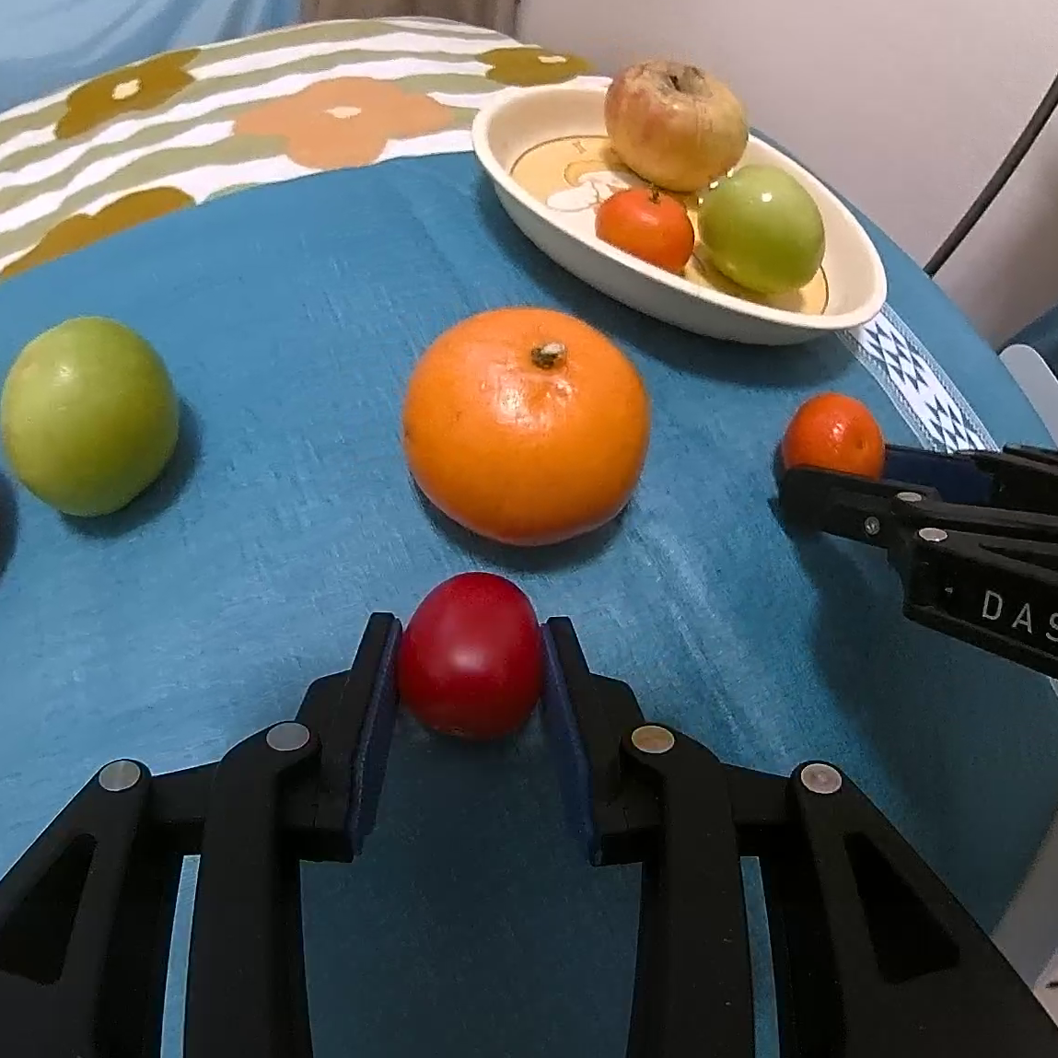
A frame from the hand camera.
<question>the small red tomato located at column 472, row 640, width</question>
<answer>roughly 0.027 m</answer>
<question>The mandarin located at column 523, row 407 width?</question>
<answer>Close to 0.055 m.</answer>
<question>Give me the depth of the mandarin located at column 523, row 407.</question>
<answer>About 0.113 m.</answer>
<question>Estimate the distance between the camera and the green apple located at column 759, row 220.</question>
<answer>Roughly 0.174 m.</answer>
<question>distance from camera to the small red tomato located at column 472, row 640?</question>
<answer>The camera is 0.102 m from the small red tomato located at column 472, row 640.</answer>
